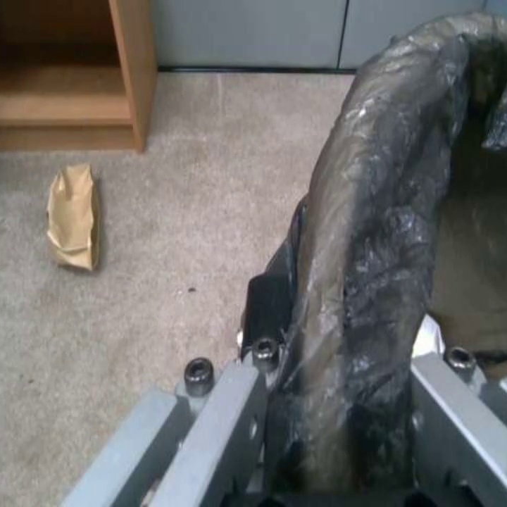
How long is the brown paper at (73, 199) at its longest point (cm)? Reply in plain English. Answer: Roughly 19.0 cm at its longest.
